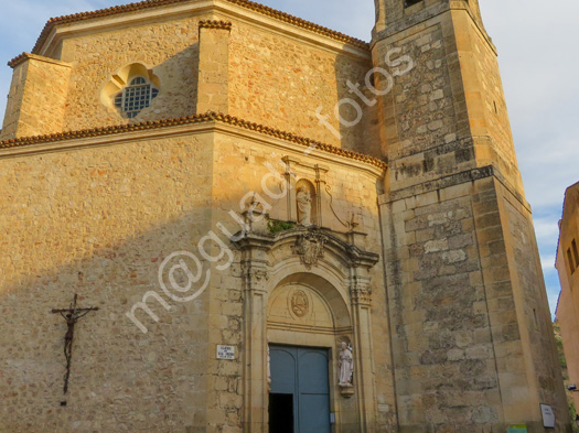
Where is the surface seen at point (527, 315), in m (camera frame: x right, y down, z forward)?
(4.81, 2.00, 11.74)

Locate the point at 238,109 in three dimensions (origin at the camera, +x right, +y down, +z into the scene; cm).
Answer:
(-119, -251, 1327)

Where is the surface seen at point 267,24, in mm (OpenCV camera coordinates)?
(-574, -4969, 14598)

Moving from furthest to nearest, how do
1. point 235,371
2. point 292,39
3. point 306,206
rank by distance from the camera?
point 292,39 > point 306,206 > point 235,371

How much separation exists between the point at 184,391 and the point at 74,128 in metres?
7.33

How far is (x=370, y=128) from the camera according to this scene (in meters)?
15.1

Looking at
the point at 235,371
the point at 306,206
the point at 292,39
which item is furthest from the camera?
the point at 292,39

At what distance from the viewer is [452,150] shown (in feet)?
42.6

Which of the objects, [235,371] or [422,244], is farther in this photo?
[422,244]

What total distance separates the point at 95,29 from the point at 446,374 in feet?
38.8

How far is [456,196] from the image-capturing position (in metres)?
12.5

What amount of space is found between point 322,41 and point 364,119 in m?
2.40

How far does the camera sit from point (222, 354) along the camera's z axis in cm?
1022

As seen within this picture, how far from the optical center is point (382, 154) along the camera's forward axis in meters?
14.4

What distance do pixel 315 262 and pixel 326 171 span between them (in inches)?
90.4

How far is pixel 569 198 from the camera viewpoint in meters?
21.0

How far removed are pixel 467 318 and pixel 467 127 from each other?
4.30m

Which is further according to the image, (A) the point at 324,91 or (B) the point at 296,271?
(A) the point at 324,91

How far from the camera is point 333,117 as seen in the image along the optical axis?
15.0 m

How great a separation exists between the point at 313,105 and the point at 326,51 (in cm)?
189

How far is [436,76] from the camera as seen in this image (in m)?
13.9

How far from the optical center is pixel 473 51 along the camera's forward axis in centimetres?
1374

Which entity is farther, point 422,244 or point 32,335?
point 422,244
